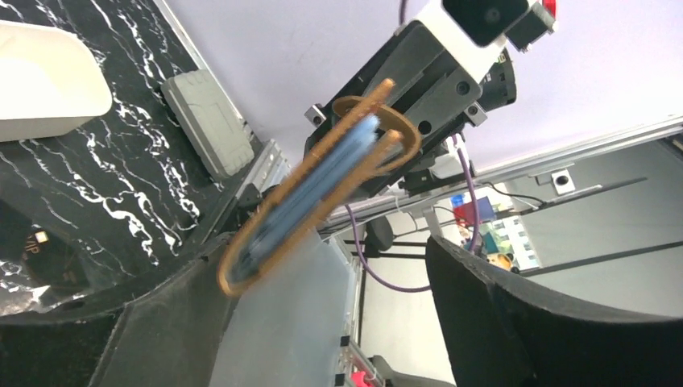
The estimated depth of pixel <180, 364> from the camera is 9.5 centimeters.
Seen from the camera, pixel <457, 68> lies at a depth of 19.8 centimeters.
The depth of pixel <165, 329> is 8.6 centimeters.
Pixel <337, 226> has a depth from the camera of 102.7 centimeters.
Straight-line distance, pixel <309, 208> to pixel <457, 68>: 14.1 centimeters.
By my estimate, pixel <557, 64> is 71.0 centimeters from the camera.
From the camera's viewpoint, the farther of pixel <309, 208> and pixel <624, 201> is pixel <624, 201>.
